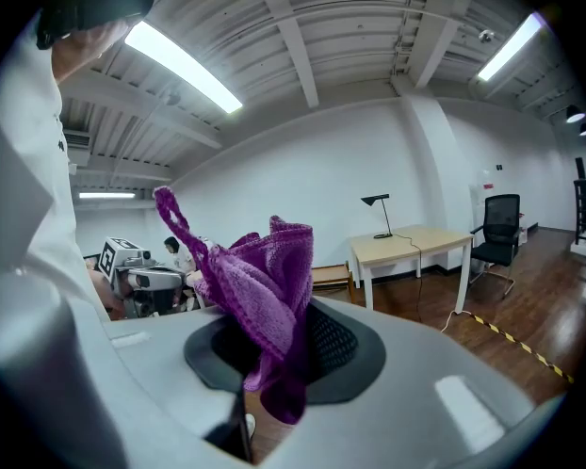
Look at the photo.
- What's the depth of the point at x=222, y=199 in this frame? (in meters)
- Around 2.131 m.
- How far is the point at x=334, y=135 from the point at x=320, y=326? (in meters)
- Around 2.154 m.
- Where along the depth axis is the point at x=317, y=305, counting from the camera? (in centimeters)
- Around 8.9 cm.
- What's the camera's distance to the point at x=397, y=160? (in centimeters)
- Around 148.2 cm.
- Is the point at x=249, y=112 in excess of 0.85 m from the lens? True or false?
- True.
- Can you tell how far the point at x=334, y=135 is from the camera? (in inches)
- Around 64.2 in.
